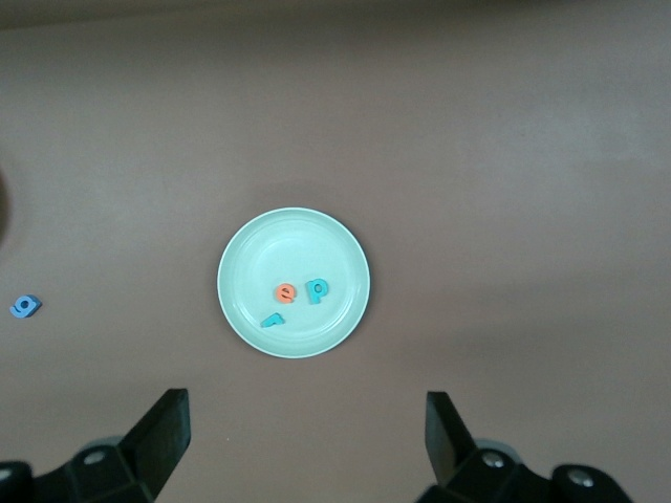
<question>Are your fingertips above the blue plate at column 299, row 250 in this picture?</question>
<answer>No.</answer>
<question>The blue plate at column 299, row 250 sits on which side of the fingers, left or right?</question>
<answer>Left.</answer>
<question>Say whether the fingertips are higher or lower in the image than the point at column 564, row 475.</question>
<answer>Higher.</answer>
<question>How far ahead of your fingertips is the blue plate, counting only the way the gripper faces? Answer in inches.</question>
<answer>15.3 inches.</answer>
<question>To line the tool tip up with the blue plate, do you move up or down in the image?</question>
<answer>Up.</answer>
